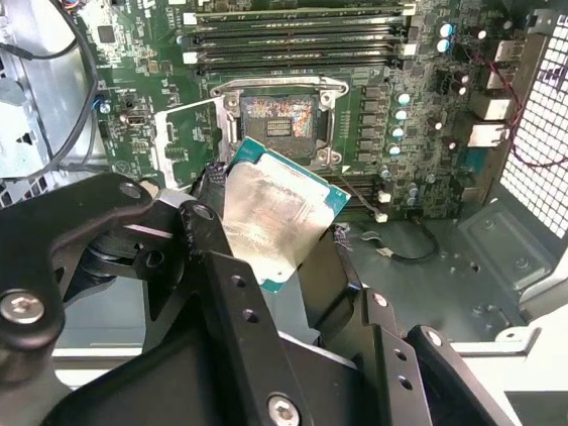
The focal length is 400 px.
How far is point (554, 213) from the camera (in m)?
0.243
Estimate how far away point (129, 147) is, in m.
0.328
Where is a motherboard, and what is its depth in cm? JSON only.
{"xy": [373, 95], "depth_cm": 29.3}
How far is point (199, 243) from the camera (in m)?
0.097
